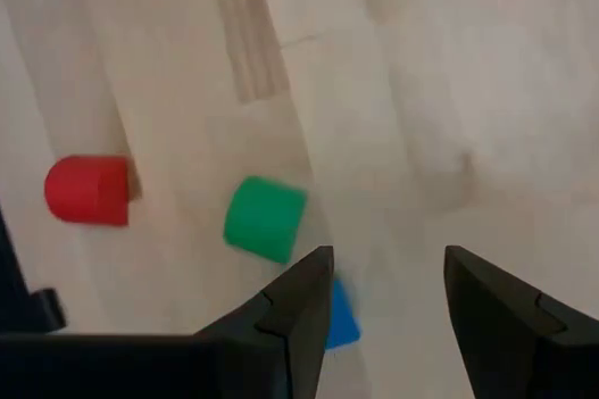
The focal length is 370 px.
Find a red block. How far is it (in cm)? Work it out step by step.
Location: (85, 182)
Edge pixels: (86, 156), (86, 223)
Size in the image = 223 − 156 = 67 px
Physical size ≈ 3.4 cm
Depth = focal length × physical size ÷ size in the image = 370 × 3.4 ÷ 67 = 18.8 cm
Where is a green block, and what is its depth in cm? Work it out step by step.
Location: (267, 204)
Edge pixels: (253, 252), (276, 182)
Size in the image = √((276 − 253)² + (252 − 182)²) = 74 px
Physical size ≈ 3.5 cm
Depth = focal length × physical size ÷ size in the image = 370 × 3.5 ÷ 74 = 17.5 cm
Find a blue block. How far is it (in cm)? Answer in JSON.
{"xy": [343, 335], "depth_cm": 16.3}
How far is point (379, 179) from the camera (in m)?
0.175
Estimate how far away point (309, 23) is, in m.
0.172
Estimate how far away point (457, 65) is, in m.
0.165
